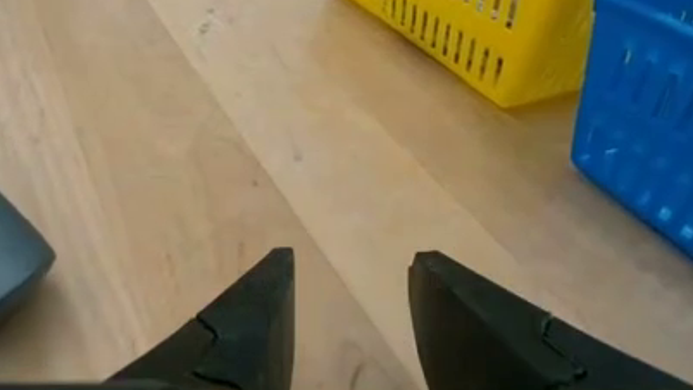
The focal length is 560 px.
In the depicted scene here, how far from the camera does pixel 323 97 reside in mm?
200

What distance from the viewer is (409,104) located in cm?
20.4

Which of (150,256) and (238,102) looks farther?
(238,102)

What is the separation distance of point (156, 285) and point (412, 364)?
60mm

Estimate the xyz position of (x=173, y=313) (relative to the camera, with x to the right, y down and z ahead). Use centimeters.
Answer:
(-3.8, 2.6, 12.1)

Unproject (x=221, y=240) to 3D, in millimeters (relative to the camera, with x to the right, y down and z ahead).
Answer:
(-32, 11, 140)

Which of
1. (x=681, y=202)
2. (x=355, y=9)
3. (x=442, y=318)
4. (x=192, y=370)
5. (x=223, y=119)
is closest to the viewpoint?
(x=192, y=370)

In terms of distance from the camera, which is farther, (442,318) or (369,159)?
(369,159)

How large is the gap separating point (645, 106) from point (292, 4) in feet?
0.532

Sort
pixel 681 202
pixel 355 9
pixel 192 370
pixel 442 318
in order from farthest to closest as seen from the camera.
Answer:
pixel 355 9
pixel 681 202
pixel 442 318
pixel 192 370

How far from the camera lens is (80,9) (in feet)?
0.746

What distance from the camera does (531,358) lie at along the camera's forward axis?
67mm

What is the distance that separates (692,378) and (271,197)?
0.350 ft

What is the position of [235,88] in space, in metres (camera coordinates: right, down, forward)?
(-0.040, -0.038, 0.196)

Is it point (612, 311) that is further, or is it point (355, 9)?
point (355, 9)

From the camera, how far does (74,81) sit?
0.607 ft

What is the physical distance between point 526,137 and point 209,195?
0.111 metres

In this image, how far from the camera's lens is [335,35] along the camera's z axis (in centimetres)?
24.1

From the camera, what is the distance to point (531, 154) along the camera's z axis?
190 mm

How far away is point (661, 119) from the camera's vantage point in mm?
152

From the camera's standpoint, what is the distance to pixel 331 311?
5.07 inches

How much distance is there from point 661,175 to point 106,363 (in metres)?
0.146

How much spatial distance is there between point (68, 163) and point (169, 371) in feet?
0.374
